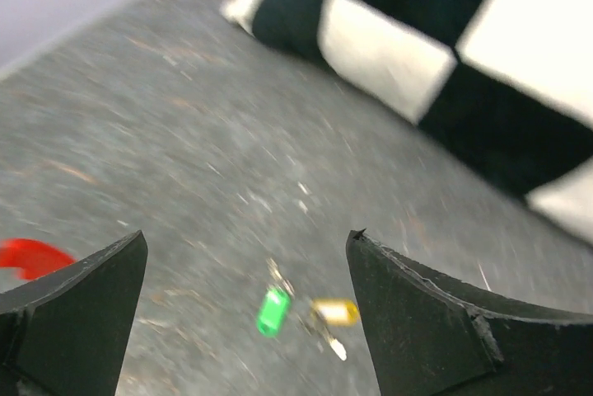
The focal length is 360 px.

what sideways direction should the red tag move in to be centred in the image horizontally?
Right

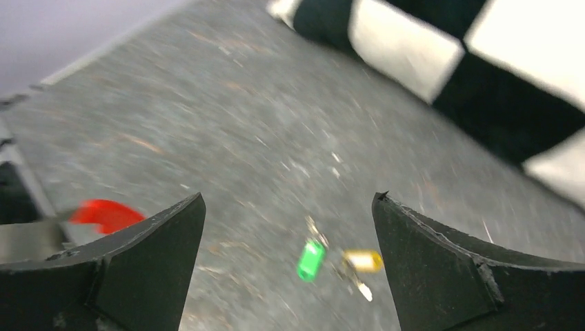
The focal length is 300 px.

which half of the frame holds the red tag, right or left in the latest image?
Left

